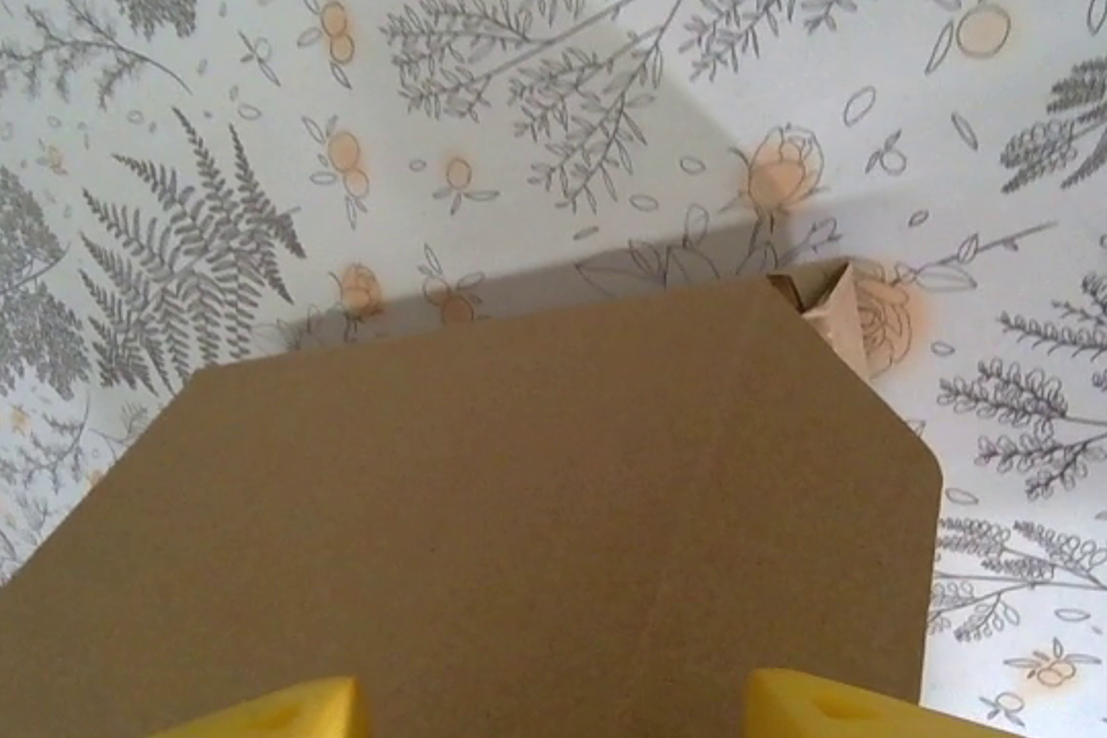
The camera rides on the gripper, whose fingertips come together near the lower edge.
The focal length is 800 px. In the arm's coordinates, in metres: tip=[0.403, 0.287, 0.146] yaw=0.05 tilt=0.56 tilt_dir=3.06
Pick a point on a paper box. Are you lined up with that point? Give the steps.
Paper box: pixel (548, 527)
Going straight down, the gripper lands at: (656, 593)
Offset right in the picture ≈ -0.024 m
Offset up in the picture ≈ -0.001 m
Picture right, in the arm's axes = (cos(yaw), sin(yaw)) = (cos(0.05), sin(0.05)) = (0.999, 0.050)
Picture up, in the arm's axes = (-sin(yaw), cos(yaw)) = (-0.050, 0.999)
Move = offset right * picture right + offset up * picture up = -0.024 * (0.999, 0.050) + (-0.001) * (-0.050, 0.999) = (-0.024, -0.002) m
Goal = tip + move = (0.403, 0.287) + (-0.024, -0.002) = (0.379, 0.285) m
Length of the move = sqrt((-0.024)^2 + (-0.002)^2) = 0.024 m
Lined up (within 0.02 m)? 0.024 >= 0.02, so no
